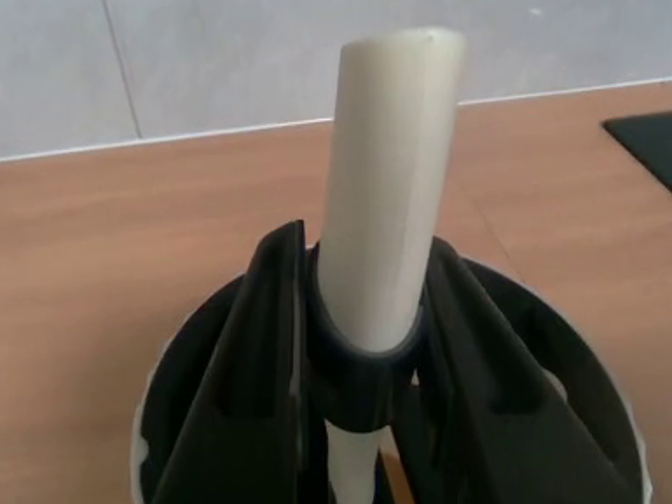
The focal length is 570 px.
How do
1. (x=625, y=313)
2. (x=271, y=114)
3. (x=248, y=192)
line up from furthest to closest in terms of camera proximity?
(x=271, y=114) > (x=248, y=192) > (x=625, y=313)

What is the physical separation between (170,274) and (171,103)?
25.8cm

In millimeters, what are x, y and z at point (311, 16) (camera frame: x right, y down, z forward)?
(-28, -255, 620)

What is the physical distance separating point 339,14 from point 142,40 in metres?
0.213

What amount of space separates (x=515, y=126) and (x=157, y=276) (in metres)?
0.442

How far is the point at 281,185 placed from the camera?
0.578 metres

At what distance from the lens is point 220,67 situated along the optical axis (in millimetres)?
633

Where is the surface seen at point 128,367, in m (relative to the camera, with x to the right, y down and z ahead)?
(-0.153, 0.084, 0.406)

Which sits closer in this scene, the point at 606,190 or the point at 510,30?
the point at 606,190

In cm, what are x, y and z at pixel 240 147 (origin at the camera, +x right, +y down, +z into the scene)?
(-10.7, -11.6, 62.8)

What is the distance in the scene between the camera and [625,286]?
0.488 m

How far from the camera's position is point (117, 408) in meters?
0.379

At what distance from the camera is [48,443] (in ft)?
1.169

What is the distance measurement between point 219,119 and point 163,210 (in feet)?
0.581

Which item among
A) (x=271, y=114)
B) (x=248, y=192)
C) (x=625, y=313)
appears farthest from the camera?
(x=271, y=114)

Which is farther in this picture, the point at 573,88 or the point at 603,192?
the point at 573,88

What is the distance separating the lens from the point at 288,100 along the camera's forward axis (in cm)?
68.1

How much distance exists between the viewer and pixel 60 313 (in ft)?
1.439

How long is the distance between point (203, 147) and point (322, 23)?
0.618 ft

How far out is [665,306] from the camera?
0.467 m

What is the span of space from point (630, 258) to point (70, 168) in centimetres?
55.4

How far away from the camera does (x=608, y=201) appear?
1.846 feet

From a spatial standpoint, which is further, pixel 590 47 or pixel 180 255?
pixel 590 47
